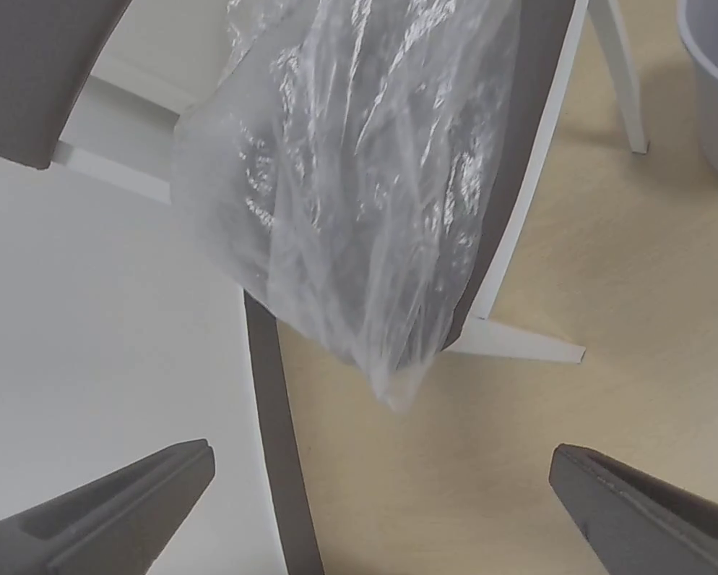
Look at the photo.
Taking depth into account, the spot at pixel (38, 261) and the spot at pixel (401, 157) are 0.81 m apart.
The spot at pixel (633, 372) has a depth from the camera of 0.43 m.
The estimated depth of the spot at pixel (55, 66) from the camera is 0.28 m.
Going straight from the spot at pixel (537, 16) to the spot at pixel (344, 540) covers 0.89 m.
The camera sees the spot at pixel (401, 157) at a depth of 0.12 m.
